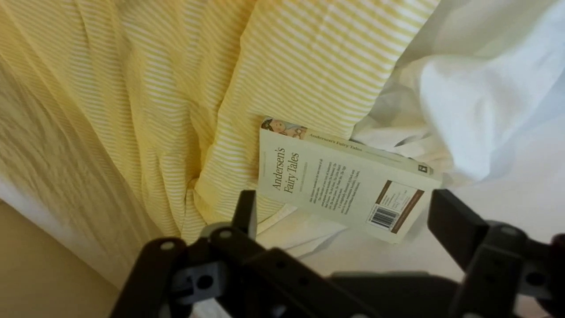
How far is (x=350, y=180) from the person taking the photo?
0.371 metres

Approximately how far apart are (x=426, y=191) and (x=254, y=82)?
21.4 cm

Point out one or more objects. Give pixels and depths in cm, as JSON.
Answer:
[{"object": "book", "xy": [337, 179], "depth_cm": 37.6}]

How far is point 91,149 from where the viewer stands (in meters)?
0.734

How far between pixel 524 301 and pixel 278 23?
0.461m

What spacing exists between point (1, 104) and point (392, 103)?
1.027 meters

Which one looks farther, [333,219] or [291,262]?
[333,219]

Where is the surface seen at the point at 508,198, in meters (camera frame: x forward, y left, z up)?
(0.335, -0.231, -0.039)

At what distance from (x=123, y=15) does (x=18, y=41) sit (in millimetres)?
346

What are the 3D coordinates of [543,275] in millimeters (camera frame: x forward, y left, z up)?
(112, -89, -39)

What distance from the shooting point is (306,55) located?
0.280 meters

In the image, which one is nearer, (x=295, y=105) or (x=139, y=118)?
(x=295, y=105)

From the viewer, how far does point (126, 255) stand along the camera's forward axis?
41.29 inches

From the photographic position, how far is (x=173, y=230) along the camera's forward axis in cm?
64.4

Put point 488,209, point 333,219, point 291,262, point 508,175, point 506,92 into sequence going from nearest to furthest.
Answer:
point 291,262
point 506,92
point 508,175
point 488,209
point 333,219

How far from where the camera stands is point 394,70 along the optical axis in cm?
28.4

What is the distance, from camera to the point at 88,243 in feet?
3.843

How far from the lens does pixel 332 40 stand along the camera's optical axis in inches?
10.39
